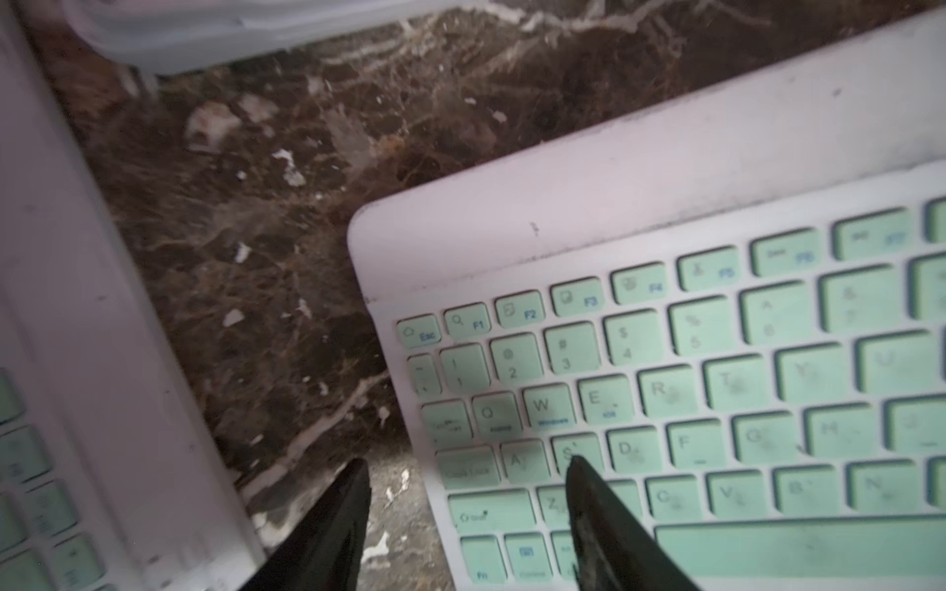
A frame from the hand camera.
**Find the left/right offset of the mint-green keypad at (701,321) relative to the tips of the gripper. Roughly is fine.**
7 centimeters right.

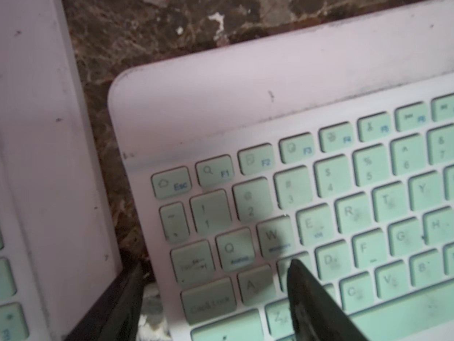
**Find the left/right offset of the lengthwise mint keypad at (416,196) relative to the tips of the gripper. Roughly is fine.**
9 centimeters right.

